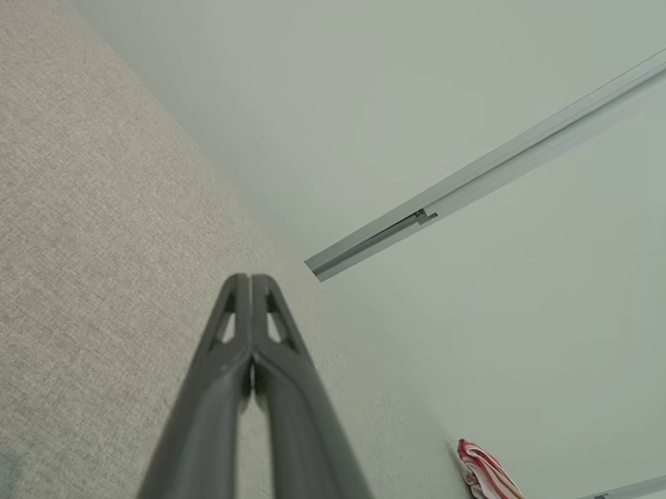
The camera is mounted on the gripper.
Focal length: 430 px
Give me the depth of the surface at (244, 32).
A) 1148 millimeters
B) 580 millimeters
B)
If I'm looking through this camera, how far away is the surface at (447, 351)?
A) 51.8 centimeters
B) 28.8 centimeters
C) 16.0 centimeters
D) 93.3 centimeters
D)
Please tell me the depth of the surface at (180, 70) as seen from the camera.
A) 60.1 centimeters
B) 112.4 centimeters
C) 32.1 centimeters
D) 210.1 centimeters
A)
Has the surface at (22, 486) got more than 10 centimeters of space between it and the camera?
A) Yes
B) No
A)
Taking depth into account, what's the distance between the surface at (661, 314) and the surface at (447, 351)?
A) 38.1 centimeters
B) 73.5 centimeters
A)
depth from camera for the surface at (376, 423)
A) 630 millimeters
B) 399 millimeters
B)
